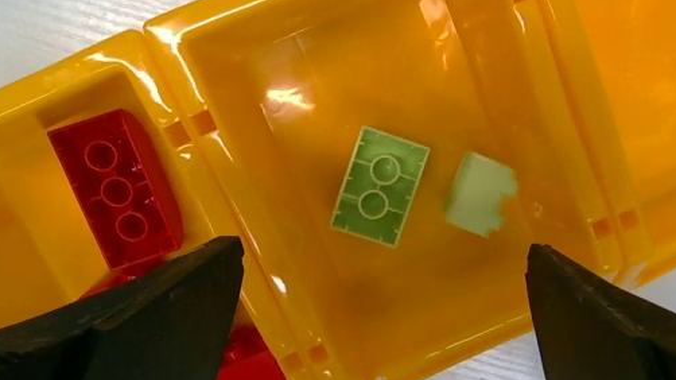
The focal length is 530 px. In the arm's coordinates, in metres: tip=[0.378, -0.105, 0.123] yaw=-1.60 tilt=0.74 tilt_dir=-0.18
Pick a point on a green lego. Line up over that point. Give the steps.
Green lego: at (385, 166)
Going straight down, the gripper lands at: (362, 202)
Offset right in the picture ≈ 0.011 m
Offset up in the picture ≈ 0.015 m
Picture right, in the arm's axes = (cos(yaw), sin(yaw)) = (cos(-1.60), sin(-1.60)) = (-0.029, -1.000)
Picture up, in the arm's axes = (-sin(yaw), cos(yaw)) = (1.000, -0.029)
Move = offset right * picture right + offset up * picture up = 0.011 * (-0.029, -1.000) + 0.015 * (1.000, -0.029) = (0.015, -0.011) m
Goal = tip + move = (0.378, -0.105) + (0.015, -0.011) = (0.393, -0.116) m
Distance to move = sqrt(0.015^2 + (-0.011)^2) = 0.019 m
Already lined up (within 0.02 m)? 0.019 < 0.02, so yes
